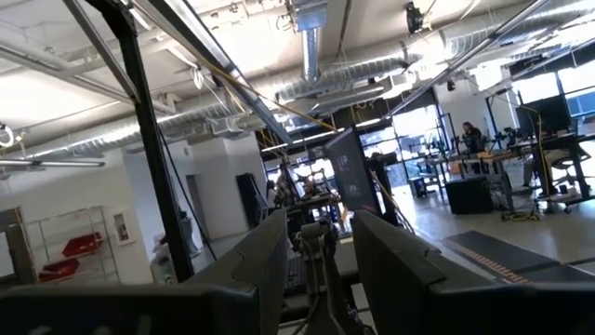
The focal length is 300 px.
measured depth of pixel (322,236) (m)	0.61
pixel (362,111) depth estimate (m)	6.13
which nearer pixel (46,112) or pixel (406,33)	pixel (46,112)
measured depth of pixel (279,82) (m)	4.64
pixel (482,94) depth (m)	5.28
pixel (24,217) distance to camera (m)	4.98
